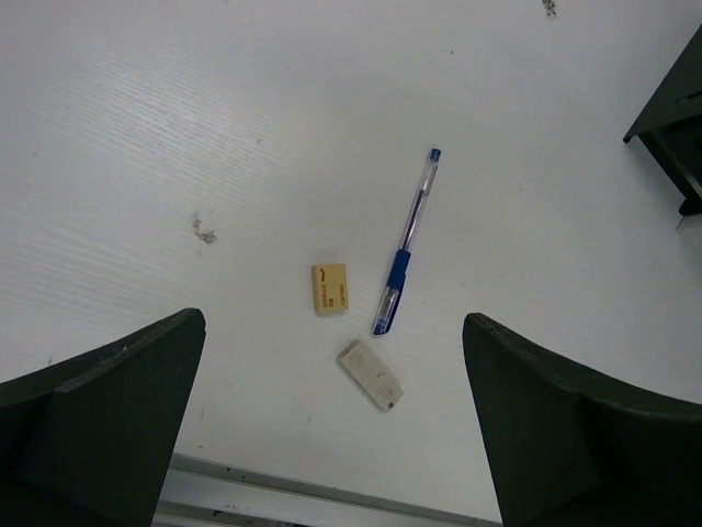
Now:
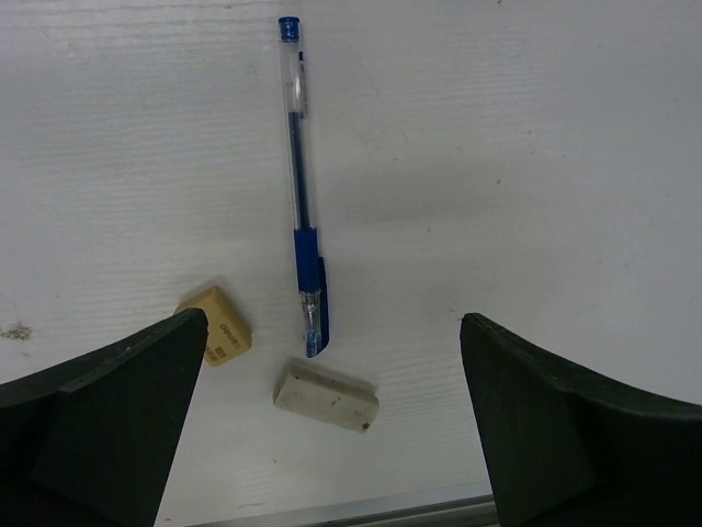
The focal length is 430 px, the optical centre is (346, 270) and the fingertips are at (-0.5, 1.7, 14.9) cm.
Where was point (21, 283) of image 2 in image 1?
[232, 208]
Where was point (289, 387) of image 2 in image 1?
[357, 349]
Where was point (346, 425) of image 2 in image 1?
[378, 399]
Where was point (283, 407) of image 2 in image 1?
[343, 366]
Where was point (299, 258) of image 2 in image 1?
[396, 266]
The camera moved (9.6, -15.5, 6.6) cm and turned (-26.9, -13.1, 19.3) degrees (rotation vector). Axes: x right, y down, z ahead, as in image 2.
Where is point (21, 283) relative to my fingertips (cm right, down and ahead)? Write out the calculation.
Match in image 1: (232, 208)
Lens distortion: small
Without the rotation = (232, 208) rotated by (26.9, 13.1, -19.3) degrees = (269, 14)
Parallax in y = 14 − 283 = -269 px
Pixels from centre = 14 − 270 = -256 px
Depth = (focal length × move down − pixels from centre × move ahead) ÷ parallax = (430 × (-15.5) − (-256) × 6.6) ÷ (-269) = (-6665 − (-1689.6)) ÷ (-269) = -4975.4 ÷ (-269) = 18.5 cm
Right of the camera ≈ -14.2 cm
Down from the camera ≈ 0.6 cm
Offset = (right, down, depth) − fingertips = (-14.2, 0.6, 18.5) − (-0.5, 1.7, 14.9) = (-13.7, -1.1, 3.6) cm
Between the fingers? no
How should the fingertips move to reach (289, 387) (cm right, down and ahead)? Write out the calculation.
Match in image 1: (357, 349)
Lens distortion: small
Without the rotation = (357, 349) rotated by (26.9, 13.1, -19.3) degrees = (451, 118)
Parallax in y = 118 − 387 = -269 px
Pixels from centre = 118 − 270 = -152 px
Depth = (focal length × move down − pixels from centre × move ahead) ÷ parallax = (430 × (-15.5) − (-152) × 6.6) ÷ (-269) = (-6665 − (-1003.2)) ÷ (-269) = -5661.8 ÷ (-269) = 21.0 cm
Right of the camera = (x − centre x) × depth ÷ focal length = (289 − 346) × 21.0 ÷ 430 = -2.8 cm
Down from the camera = (y − centre y) × depth ÷ focal length = (387 − 270) × 21.0 ÷ 430 = 5.7 cm
Offset = (right, down, depth) − fingertips = (-2.8, 5.7, 21.0) − (-0.5, 1.7, 14.9) = (-2.3, 4.0, 6.1) cm
Between the fingers? no
